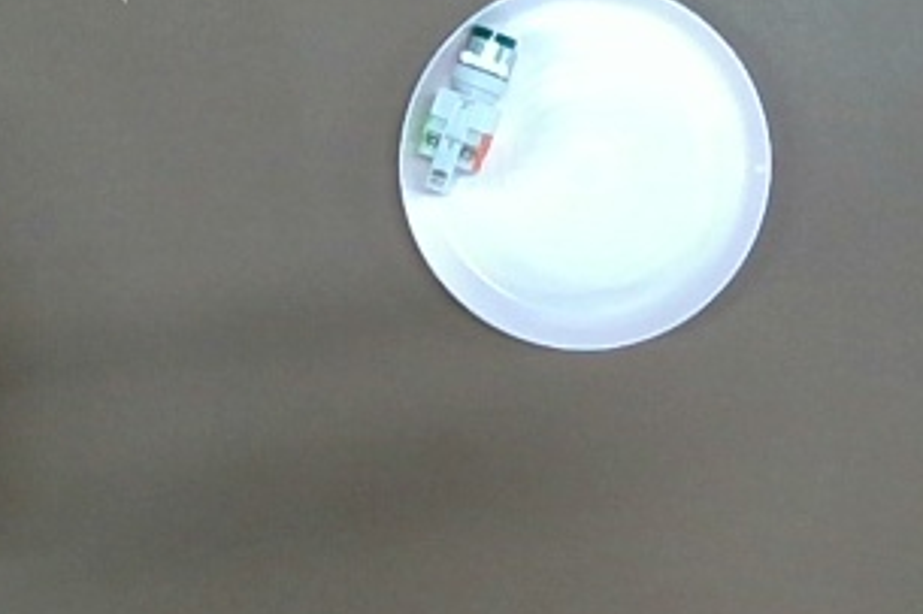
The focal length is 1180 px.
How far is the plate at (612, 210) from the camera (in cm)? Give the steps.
Physical span ~ 18.4 cm
Edge pixels: (400, 164), (770, 164)
Span in the image = 770 - 400 = 370 px
Distance = focal length * physical span / span in the image = 1180 * 18.4 / 370 = 58.7 cm
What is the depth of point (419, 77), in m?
0.598
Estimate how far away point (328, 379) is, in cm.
61.5
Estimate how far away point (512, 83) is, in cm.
59.5
